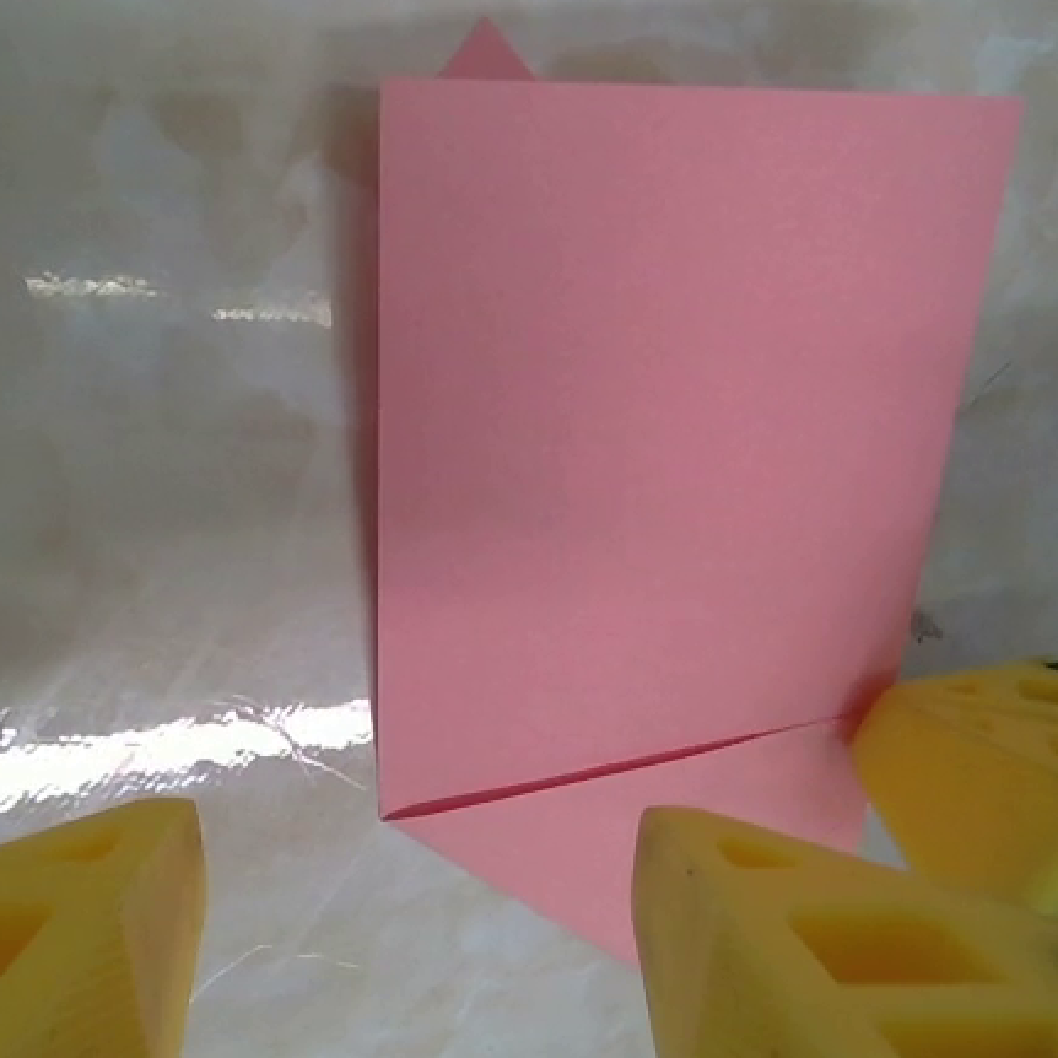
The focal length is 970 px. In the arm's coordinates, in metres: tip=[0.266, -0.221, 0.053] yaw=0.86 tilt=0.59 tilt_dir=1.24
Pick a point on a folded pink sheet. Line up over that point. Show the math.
Folded pink sheet: pixel (676, 440)
Going straight down, the gripper lands at: (262, 693)
Error right in the image ≈ 0.055 m
Error up in the image ≈ 0.031 m
Image right, in the arm's axes = (cos(yaw), sin(yaw)) = (cos(0.86), sin(0.86)) = (0.652, 0.758)
Image up, in the arm's axes = (-sin(yaw), cos(yaw)) = (-0.758, 0.652)
Move = error right · image right + error up · image up = 0.055 · (0.652, 0.758) + 0.031 · (-0.758, 0.652) = (0.012, 0.062) m
New position = tip + move = (0.266, -0.221) + (0.012, 0.062) = (0.278, -0.159) m
Length of the move = √(0.012² + 0.062²) = 0.063 m
Already lined up (within 0.02 m)? 0.063 ≥ 0.02, so no
